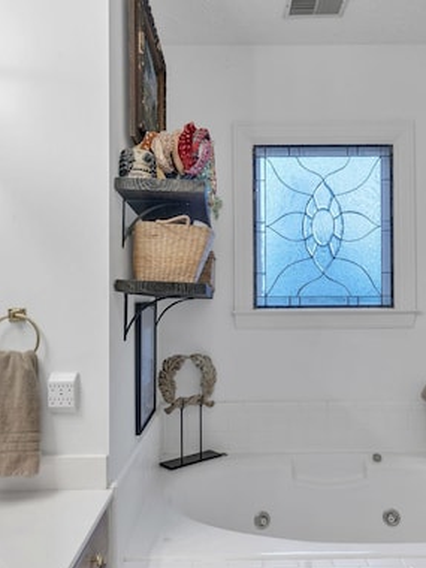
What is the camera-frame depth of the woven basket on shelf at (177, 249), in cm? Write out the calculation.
Opposite edges: (131, 249), (211, 249)
True size across the view ≈ 23.3 cm
Size in the image = 211 − 131 = 80 px
Focal length ≈ 440 px
Distance = focal length × true size / size in the image = 440 × 23.3 / 80 = 128.2 cm
